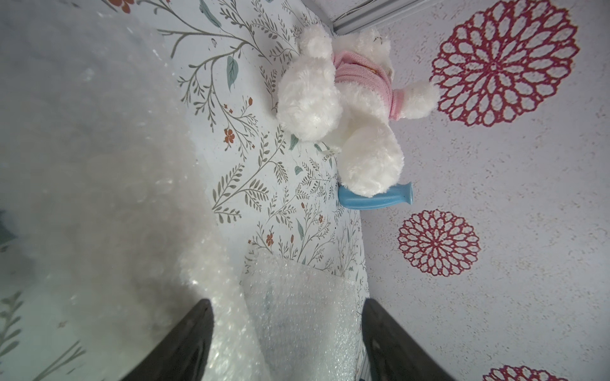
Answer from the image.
Operator: Is the white plush toy near (336, 99) to the gripper's left or to its right?
(A) right
(B) left
Robot: A
Operator: Are the gripper fingertips closer than 12 centimetres to the wrap near (296, 313)?
(A) No
(B) Yes
Robot: A
Operator: How far ahead along the tool axis is the white plush toy near (336, 99) from the TCP?
(A) 9 centimetres
(B) 18 centimetres
(C) 4 centimetres
Robot: B
